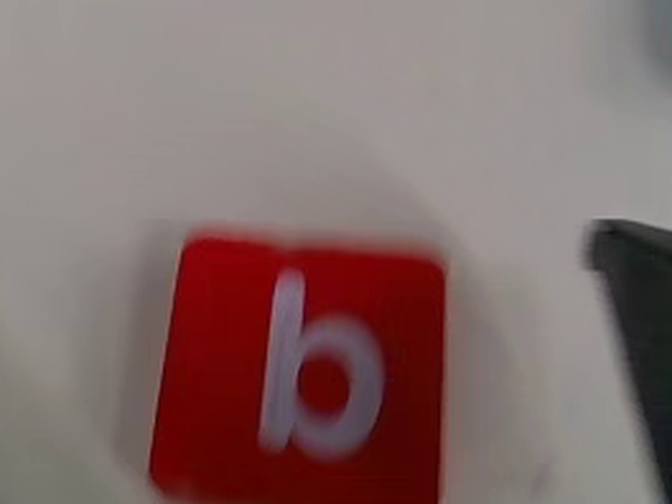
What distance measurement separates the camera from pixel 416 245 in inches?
5.06

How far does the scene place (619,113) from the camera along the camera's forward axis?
0.138 meters

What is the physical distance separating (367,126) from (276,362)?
3.8cm

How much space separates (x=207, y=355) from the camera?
0.372 ft

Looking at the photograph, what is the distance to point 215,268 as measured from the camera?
0.383ft

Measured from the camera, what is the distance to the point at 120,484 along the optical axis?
11.7 cm

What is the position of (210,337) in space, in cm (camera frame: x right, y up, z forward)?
(-1.4, -1.0, 11.4)

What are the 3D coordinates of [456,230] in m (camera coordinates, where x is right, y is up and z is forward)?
(0.015, 0.003, 0.129)

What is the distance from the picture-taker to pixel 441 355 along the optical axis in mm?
115

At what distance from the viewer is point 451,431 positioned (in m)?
0.121

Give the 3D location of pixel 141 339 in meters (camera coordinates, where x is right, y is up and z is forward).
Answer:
(-0.024, -0.011, 0.123)

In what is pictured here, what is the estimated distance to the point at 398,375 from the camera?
114mm

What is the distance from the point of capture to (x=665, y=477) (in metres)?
0.094

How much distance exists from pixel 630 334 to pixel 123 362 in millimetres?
58
